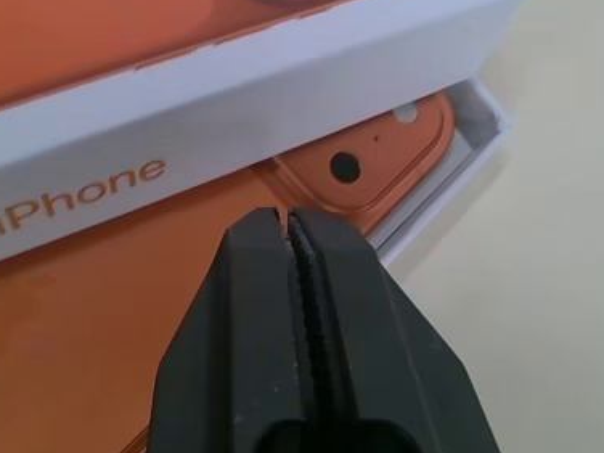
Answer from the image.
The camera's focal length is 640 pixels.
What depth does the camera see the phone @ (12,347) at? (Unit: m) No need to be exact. 0.11
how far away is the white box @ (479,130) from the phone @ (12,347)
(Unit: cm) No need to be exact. 12
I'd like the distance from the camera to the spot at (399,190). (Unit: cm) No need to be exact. 14
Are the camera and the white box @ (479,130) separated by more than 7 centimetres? Yes
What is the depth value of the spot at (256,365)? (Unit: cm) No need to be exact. 6
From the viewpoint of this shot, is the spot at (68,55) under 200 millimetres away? Yes
